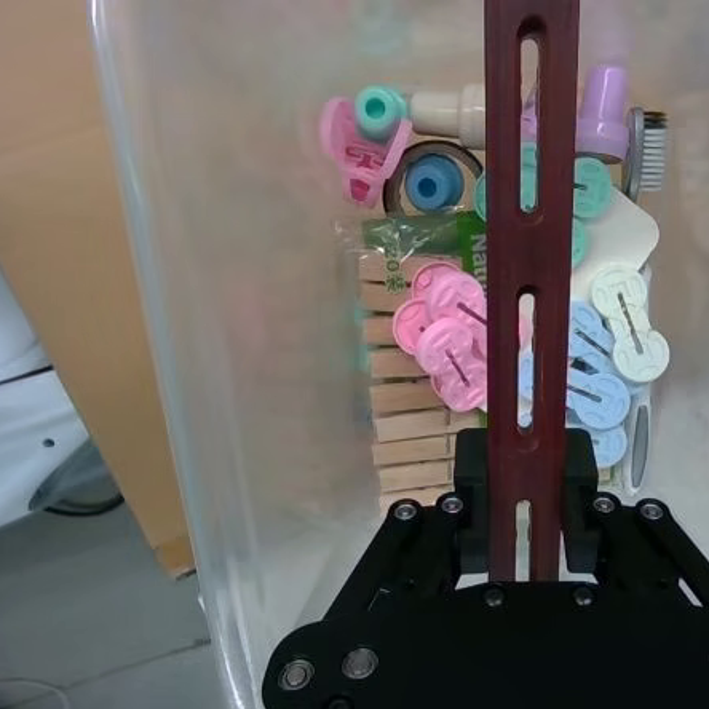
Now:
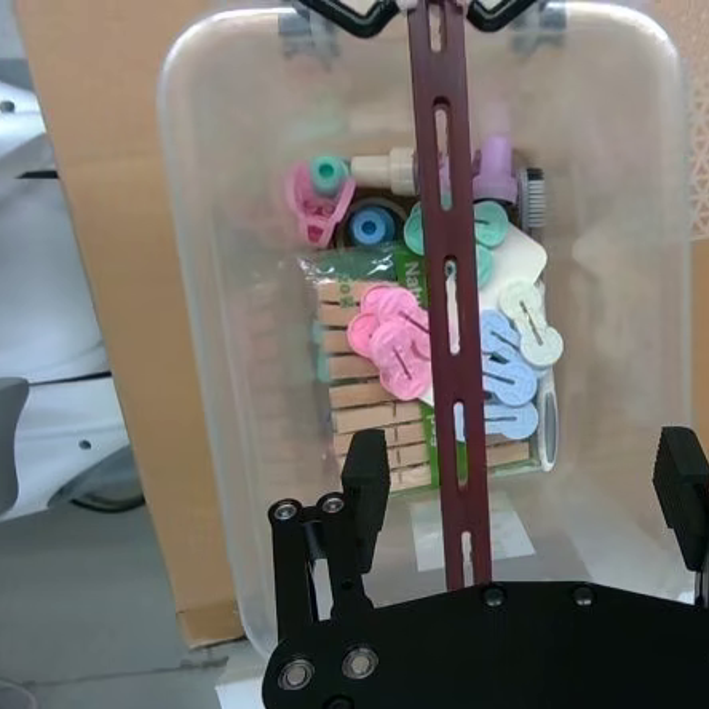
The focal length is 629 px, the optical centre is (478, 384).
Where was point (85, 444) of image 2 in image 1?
[48, 442]
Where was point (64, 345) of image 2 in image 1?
[9, 343]
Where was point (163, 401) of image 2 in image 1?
[96, 364]
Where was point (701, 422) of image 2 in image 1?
hidden
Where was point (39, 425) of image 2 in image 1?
out of view
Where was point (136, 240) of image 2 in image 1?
[37, 225]
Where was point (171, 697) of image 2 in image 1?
[192, 674]
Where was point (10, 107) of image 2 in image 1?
out of view
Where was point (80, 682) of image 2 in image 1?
[103, 678]
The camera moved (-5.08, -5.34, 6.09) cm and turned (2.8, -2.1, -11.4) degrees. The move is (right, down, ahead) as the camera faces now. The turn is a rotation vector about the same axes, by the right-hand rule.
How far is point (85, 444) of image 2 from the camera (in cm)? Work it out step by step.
In image 1: (48, 442)
Lens distortion: small
Without the rotation = (48, 442) rotated by (-2.8, 2.1, 11.4) degrees = (74, 389)
Shift in y = 389 - 444 = -55 px
Pixels from centre = 389 - 384 = 5 px
Depth = (focal length * move down - pixels from centre * move ahead) / shift = (629 * (-5.34) - 5 * 6.09) / (-55) = (-3358.86 - 30.45) / (-55) = -3389.31 / (-55) = 61.6 cm
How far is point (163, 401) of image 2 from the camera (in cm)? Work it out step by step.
In image 1: (96, 364)
Lens distortion: small
Without the rotation = (96, 364) rotated by (-2.8, 2.1, 11.4) degrees = (136, 324)
Shift in y = 324 - 401 = -77 px
Pixels from centre = 324 - 384 = -60 px
Depth = (focal length * move down - pixels from centre * move ahead) / shift = (629 * (-5.34) - (-60) * 6.09) / (-77) = (-3358.86 - (-365.4)) / (-77) = -2993.46 / (-77) = 38.9 cm
